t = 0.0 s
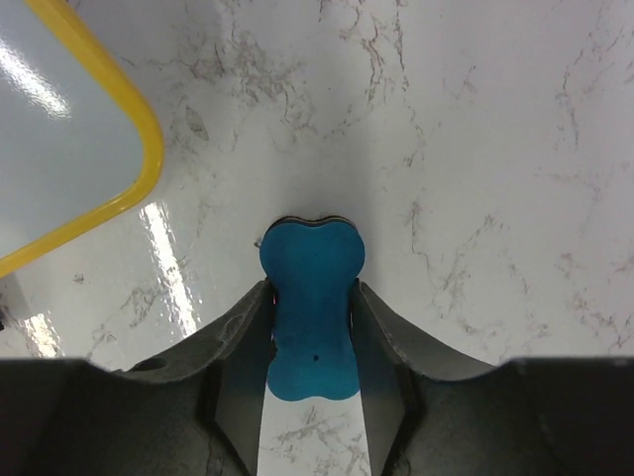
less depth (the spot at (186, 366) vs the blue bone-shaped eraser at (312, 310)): spot at (186, 366)
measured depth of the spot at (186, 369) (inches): 2.8
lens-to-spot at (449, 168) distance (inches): 6.1
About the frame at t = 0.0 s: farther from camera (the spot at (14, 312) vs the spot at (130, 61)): spot at (14, 312)
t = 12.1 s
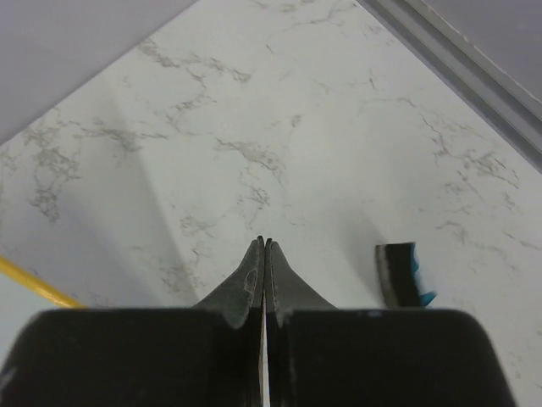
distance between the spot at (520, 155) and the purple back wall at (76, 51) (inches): 16.5
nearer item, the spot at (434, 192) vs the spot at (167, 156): spot at (434, 192)
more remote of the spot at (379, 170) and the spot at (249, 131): spot at (249, 131)
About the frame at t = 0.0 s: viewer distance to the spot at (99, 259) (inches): 6.2
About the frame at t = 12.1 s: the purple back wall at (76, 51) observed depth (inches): 13.6
